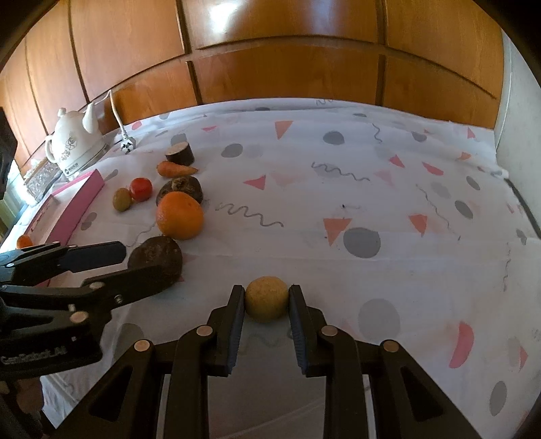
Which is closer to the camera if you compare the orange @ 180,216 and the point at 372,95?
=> The orange @ 180,216
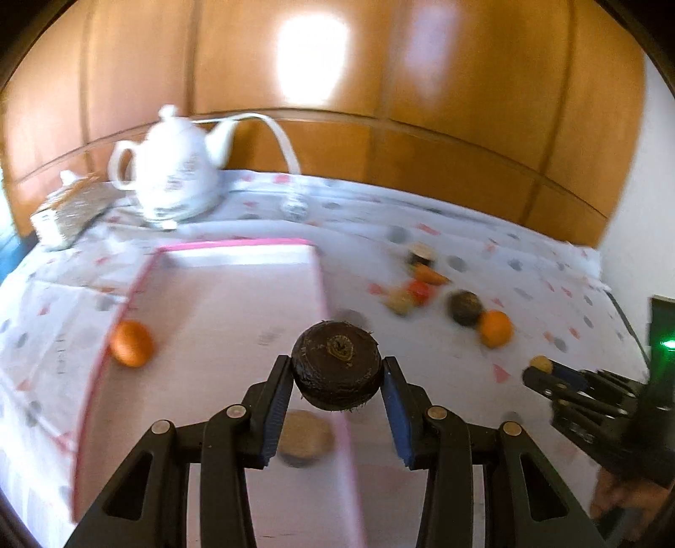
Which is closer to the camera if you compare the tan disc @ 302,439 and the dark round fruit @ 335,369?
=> The dark round fruit
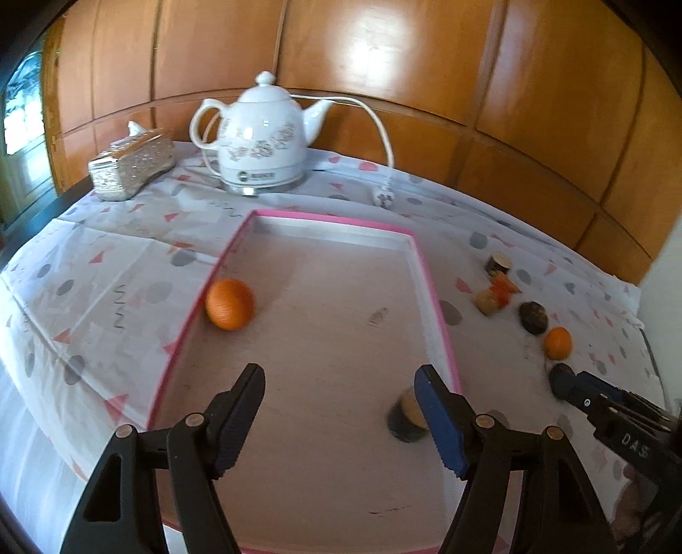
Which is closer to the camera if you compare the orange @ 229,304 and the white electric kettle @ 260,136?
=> The orange
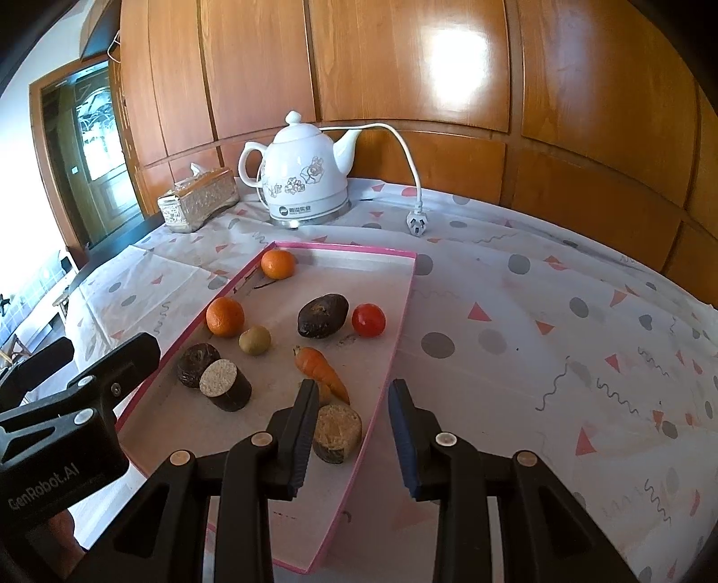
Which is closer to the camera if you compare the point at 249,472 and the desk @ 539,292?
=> The point at 249,472
